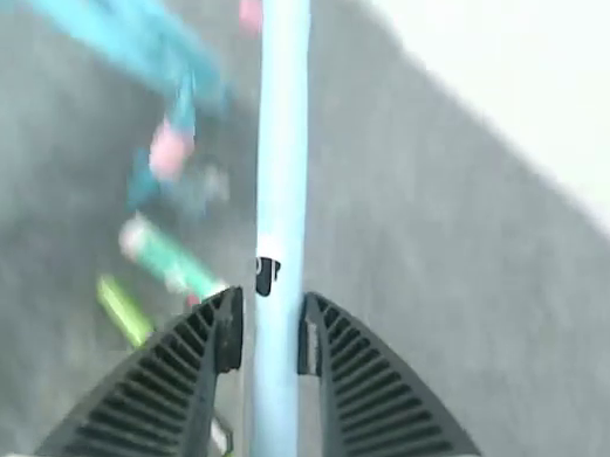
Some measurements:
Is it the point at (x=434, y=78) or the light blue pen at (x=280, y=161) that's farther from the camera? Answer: point at (x=434, y=78)
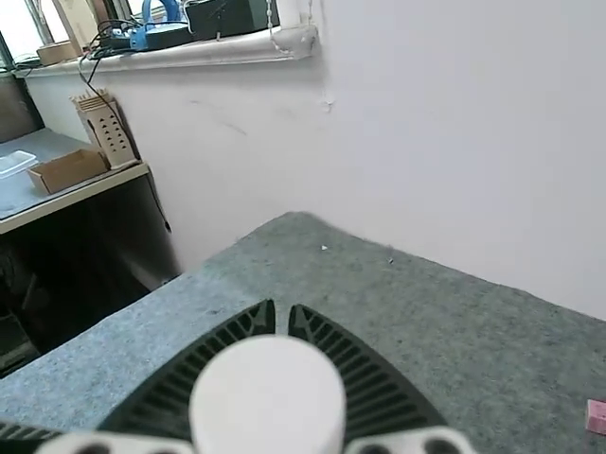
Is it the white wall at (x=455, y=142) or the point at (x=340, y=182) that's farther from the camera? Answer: point at (x=340, y=182)
